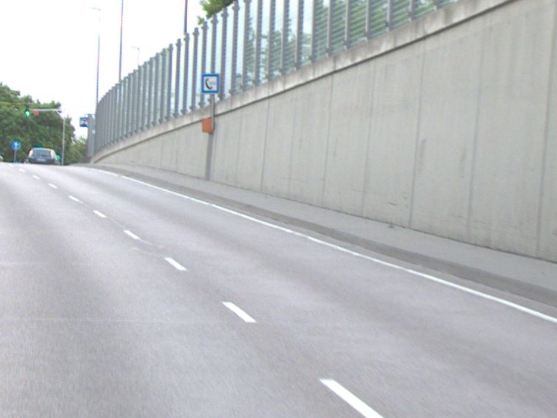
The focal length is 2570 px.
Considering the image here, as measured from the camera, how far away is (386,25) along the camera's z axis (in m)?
52.9

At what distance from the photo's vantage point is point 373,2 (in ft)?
182

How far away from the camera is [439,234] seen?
144 feet

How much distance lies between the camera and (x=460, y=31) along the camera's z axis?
143 ft

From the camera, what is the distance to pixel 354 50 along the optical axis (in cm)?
5745

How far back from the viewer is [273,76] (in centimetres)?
6951
